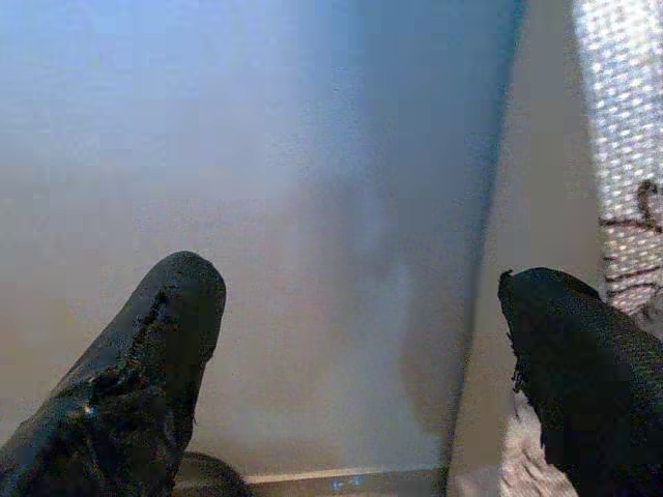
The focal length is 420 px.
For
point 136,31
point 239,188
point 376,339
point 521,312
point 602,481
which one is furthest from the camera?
point 376,339

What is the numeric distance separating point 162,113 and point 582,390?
28.7 centimetres

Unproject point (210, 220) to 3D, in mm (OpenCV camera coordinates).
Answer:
(-99, -20, 345)

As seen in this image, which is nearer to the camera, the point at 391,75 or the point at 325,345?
the point at 391,75

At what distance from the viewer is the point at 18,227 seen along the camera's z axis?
34.2cm

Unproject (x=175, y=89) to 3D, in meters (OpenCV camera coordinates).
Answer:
(-0.102, -0.101, 0.273)

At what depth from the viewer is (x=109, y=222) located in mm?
342

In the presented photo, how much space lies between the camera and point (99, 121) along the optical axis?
0.938ft

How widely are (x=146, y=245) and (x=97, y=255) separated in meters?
0.05

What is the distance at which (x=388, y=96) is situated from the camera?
279 millimetres

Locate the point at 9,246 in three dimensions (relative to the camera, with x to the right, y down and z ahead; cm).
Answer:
(-27.4, 0.2, 35.5)

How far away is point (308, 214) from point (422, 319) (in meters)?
0.18

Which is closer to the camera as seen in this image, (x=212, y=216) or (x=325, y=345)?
(x=212, y=216)

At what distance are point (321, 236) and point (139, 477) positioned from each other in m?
0.30

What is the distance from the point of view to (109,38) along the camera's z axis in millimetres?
252

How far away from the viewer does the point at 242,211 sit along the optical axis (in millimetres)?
341

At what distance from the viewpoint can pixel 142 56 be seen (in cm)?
25.9

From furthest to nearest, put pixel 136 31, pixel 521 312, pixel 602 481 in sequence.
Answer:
pixel 136 31, pixel 521 312, pixel 602 481

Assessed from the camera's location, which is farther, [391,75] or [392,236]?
[392,236]

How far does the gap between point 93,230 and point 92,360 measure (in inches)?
12.81

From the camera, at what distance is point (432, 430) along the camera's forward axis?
593mm

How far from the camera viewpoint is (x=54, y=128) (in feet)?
0.95

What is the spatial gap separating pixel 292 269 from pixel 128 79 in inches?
7.82
